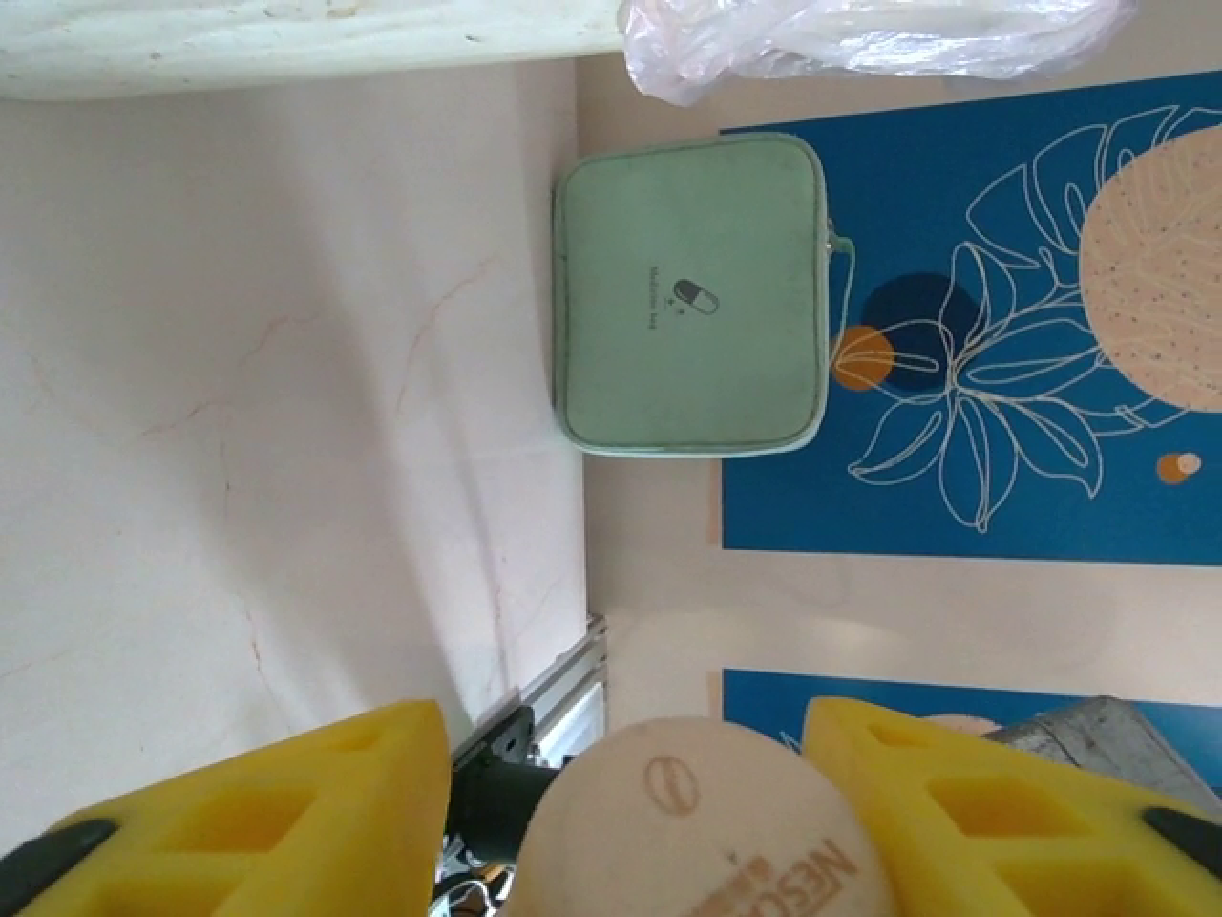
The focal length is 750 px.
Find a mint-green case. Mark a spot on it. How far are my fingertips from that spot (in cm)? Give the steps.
Where the fingertips would meet: at (624, 736), depth ≈ 9.4 cm
Mint-green case: at (694, 247), depth ≈ 61.1 cm
Forward = object depth - fingertip depth = 61.1 - 9.4 = 51.7 cm
Right of the fingertips ≈ 6.5 cm
Down from the fingertips ≈ -20.5 cm
Total distance = sqrt(forward^2 + right^2 + down^2) = sqrt(51.7^2 + 6.5^2 + (-20.5)^2) = 56.0 cm
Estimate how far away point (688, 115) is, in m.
0.741
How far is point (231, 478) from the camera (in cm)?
31.4
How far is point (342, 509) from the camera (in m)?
0.383
